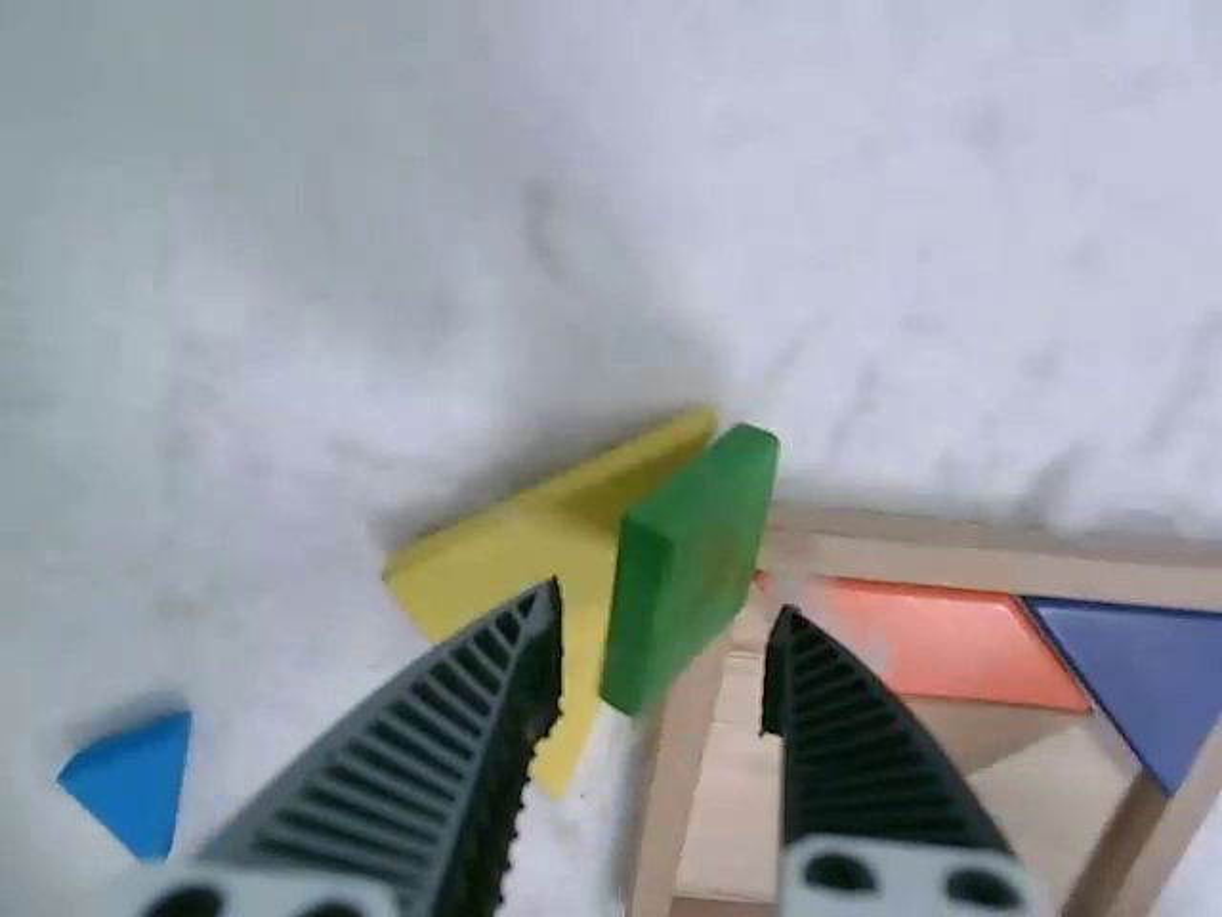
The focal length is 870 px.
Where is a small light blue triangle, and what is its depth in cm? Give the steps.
Location: (132, 780)
Endpoints: (61, 769), (180, 787)
Size in pixels = √((180 - 61)² + (787 - 769)²) = 120 px
True size ≈ 2.7 cm
Depth = focal length · true size / size in pixels = 870 · 2.7 / 120 = 19.6 cm
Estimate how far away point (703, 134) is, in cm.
12.4
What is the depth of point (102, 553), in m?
0.167
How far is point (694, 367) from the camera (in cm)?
14.1
